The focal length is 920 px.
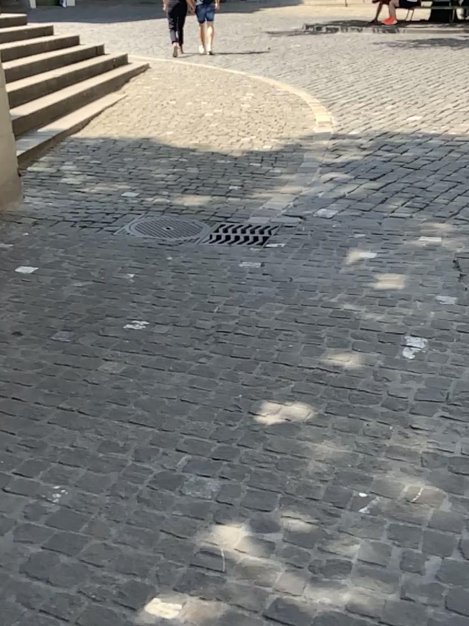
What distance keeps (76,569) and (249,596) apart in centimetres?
43

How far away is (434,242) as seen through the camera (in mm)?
4854

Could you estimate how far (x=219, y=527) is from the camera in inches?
96.5

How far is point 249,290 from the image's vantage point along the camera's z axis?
423 cm

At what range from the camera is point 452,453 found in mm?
2833

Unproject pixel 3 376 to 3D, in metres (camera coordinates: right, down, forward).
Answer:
(-0.85, 0.23, 3.35)

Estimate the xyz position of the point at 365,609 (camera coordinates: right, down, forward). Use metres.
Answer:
(0.30, 0.68, 2.14)

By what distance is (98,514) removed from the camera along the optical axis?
98.3 inches

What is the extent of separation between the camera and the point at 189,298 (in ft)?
13.6

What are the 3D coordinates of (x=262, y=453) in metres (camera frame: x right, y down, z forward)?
(0.09, 0.43, 2.83)

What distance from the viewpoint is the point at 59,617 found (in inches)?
82.0

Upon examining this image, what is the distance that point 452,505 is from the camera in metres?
2.56

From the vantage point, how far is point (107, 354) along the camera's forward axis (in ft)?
11.7
